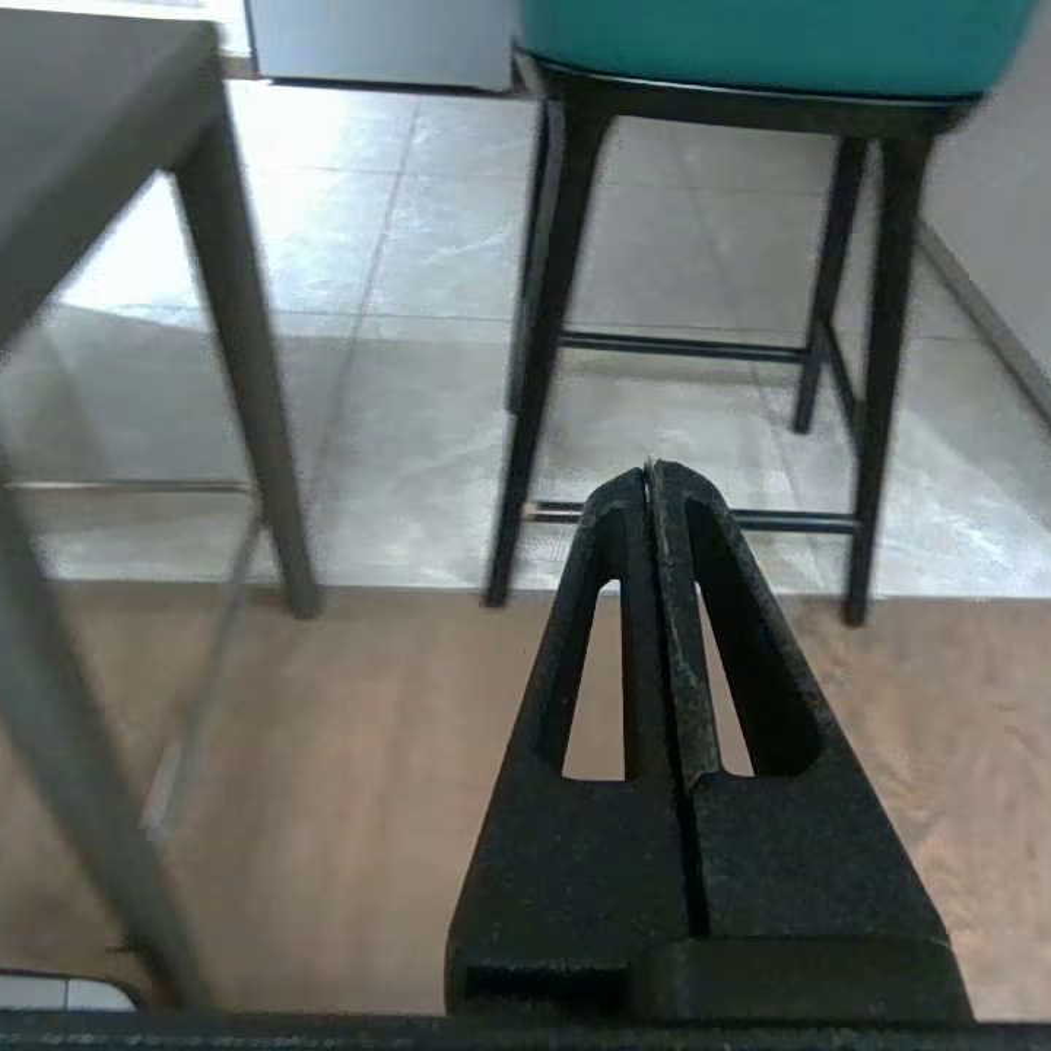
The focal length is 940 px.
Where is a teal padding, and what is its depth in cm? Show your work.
Pixel: (913, 48)
Endpoints: (524, 48), (1015, 48)
Size in the image = 1015 − 524 = 491 px
True size ≈ 34.9 cm
Distance from the camera = focal length × true size / size in the image = 940 × 34.9 / 491 = 66.8 cm
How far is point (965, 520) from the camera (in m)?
1.18
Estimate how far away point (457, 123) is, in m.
2.14
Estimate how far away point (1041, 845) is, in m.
0.84
